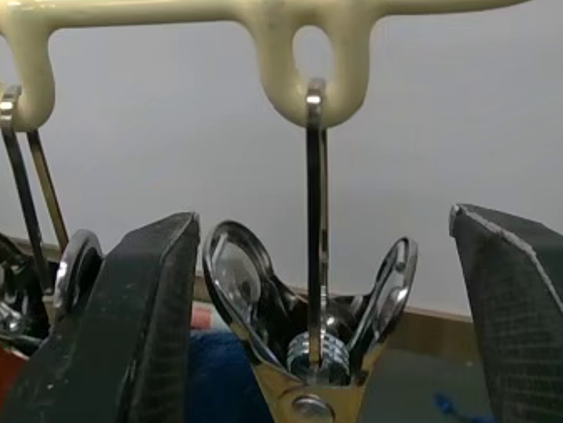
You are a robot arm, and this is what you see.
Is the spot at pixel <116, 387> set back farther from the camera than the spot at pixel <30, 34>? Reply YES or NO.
NO.
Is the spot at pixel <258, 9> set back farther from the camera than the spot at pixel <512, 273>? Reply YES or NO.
YES.
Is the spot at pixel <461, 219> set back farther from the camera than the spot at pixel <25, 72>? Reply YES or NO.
NO.
